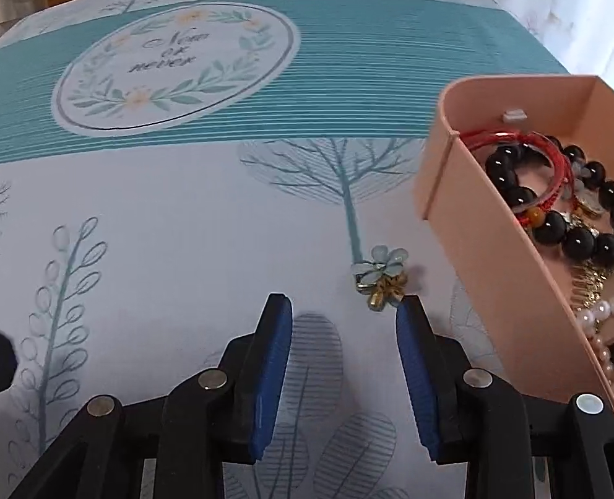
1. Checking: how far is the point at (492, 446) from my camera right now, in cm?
5.7
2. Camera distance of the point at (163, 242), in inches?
6.3
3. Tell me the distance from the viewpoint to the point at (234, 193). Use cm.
17.3
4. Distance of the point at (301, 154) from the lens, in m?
0.186
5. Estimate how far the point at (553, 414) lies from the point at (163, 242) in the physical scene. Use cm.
15.5
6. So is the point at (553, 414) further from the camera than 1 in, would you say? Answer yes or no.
yes
